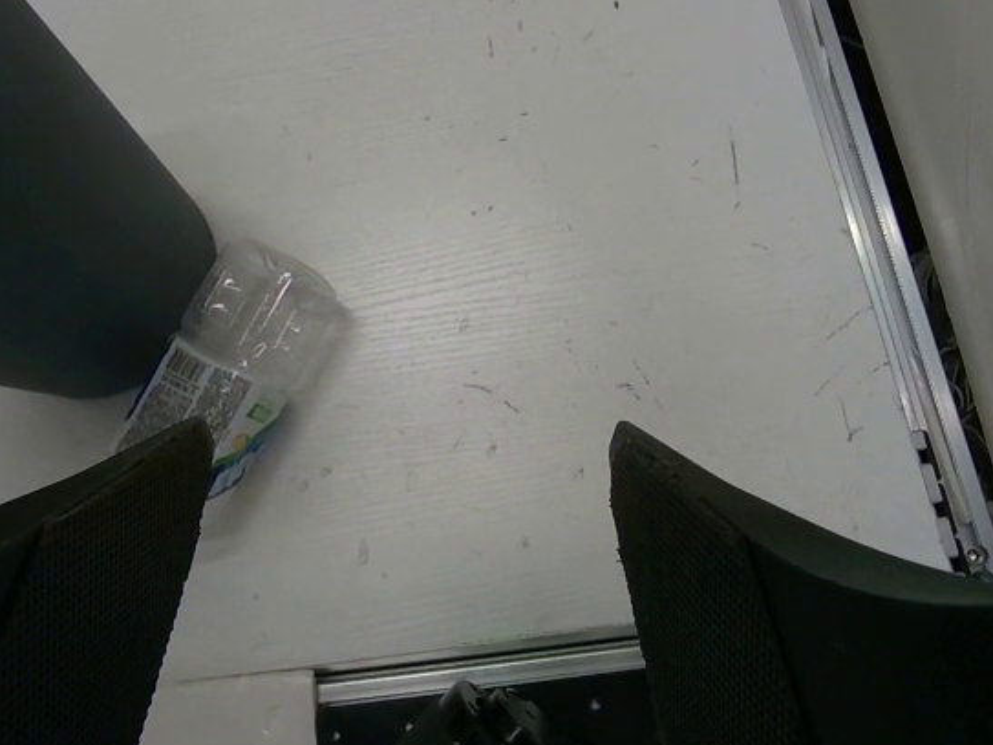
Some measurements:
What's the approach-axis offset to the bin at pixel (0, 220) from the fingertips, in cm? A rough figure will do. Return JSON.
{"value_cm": 12}
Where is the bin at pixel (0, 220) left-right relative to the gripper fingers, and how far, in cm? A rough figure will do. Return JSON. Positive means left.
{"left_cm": 16}
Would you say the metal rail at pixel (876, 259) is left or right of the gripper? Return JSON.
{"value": "right"}
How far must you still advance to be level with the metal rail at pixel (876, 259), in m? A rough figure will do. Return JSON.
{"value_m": 0.23}
